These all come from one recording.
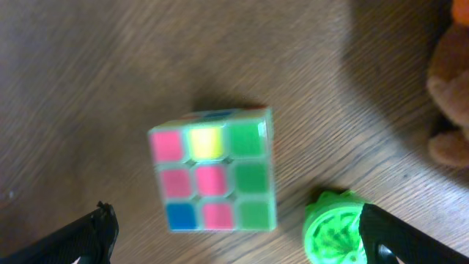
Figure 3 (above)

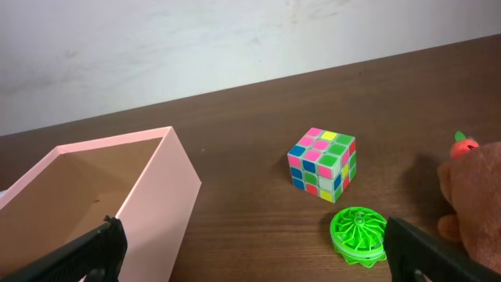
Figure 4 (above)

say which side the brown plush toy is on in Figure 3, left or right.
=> right
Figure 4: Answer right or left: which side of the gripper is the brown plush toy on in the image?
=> right
